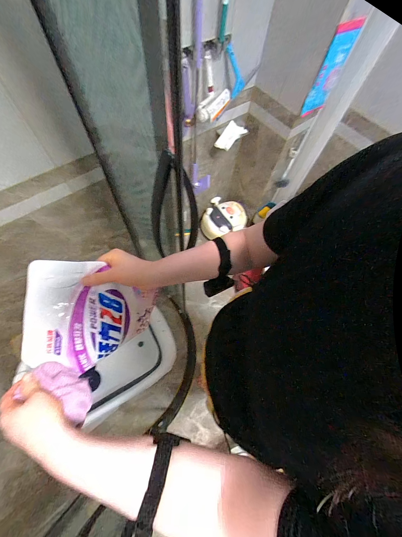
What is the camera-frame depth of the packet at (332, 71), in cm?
82.7
